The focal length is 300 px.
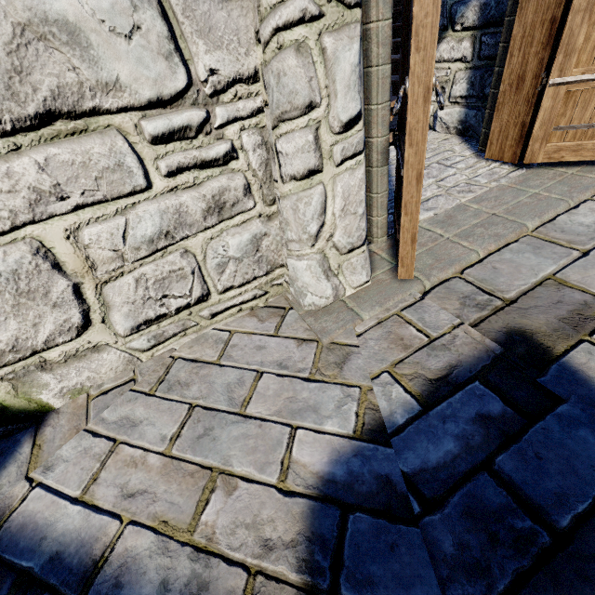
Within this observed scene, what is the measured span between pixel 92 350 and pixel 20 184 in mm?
937

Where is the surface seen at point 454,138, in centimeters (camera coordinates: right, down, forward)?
(213, -215, 404)

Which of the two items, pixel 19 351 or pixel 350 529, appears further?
pixel 19 351

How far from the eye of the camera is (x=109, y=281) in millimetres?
1586

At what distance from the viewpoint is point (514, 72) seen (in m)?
2.72

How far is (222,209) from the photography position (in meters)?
1.68

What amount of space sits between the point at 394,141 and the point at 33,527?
9.44 feet

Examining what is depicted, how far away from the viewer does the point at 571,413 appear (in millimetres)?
1284

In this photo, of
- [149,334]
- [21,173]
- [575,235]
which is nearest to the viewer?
[21,173]

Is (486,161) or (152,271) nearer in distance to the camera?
(152,271)

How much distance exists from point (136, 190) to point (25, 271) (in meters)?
0.63

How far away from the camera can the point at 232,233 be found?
1.78 m

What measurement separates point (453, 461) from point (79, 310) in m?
1.95

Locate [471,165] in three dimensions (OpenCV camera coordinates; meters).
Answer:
(1.95, -1.48, 3.32)

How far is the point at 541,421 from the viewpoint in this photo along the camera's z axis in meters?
1.28

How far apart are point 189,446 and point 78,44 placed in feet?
5.71

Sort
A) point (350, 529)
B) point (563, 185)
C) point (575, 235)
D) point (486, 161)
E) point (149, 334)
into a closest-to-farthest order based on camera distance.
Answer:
point (350, 529)
point (149, 334)
point (575, 235)
point (563, 185)
point (486, 161)

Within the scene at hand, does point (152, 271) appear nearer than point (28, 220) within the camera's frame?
No

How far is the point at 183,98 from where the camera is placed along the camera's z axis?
4.38ft

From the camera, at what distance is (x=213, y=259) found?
181cm

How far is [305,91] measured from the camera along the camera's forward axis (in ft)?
4.30

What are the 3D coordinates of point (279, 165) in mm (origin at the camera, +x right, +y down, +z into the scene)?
(-98, -715, 1604)

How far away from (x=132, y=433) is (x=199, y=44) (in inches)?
74.1
